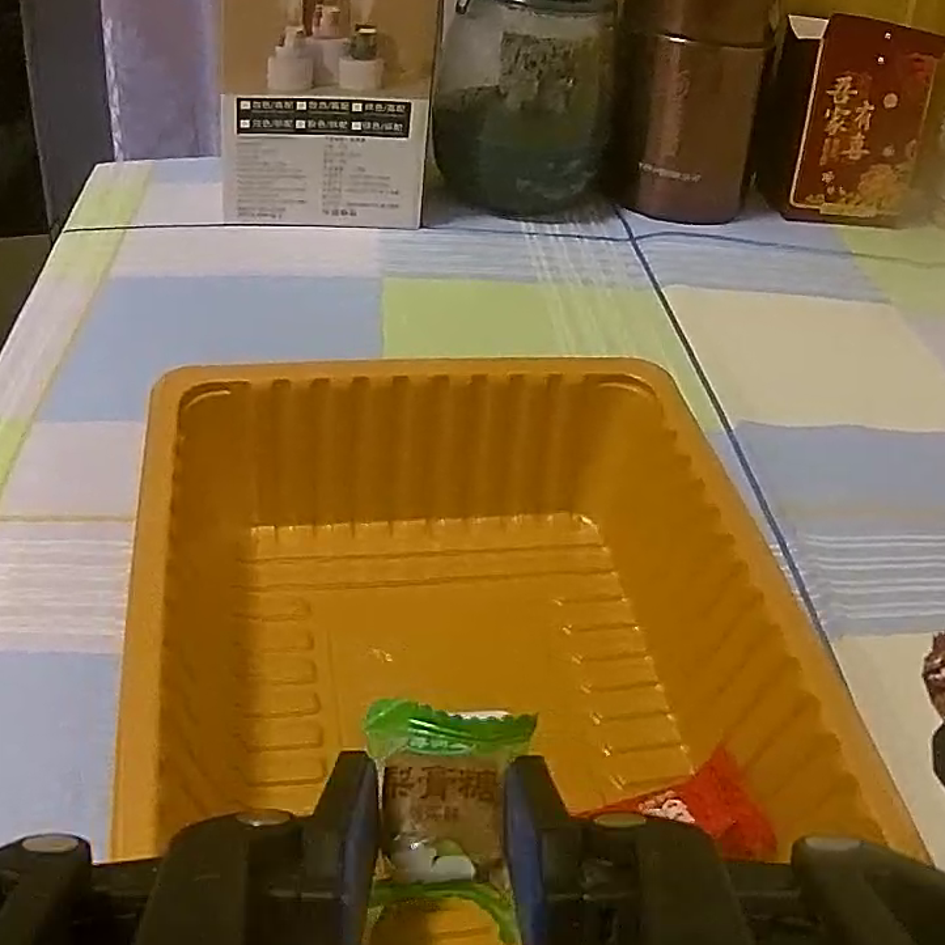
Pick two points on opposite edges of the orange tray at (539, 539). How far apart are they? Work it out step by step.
True size: about 21.3 cm
Edge pixels: (129, 607), (802, 608)
Size in pixels = sqrt((802 - 129)^2 + (608 - 607)^2) = 673 px
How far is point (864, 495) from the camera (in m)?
0.450
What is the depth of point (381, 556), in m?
0.399
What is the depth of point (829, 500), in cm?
44.7
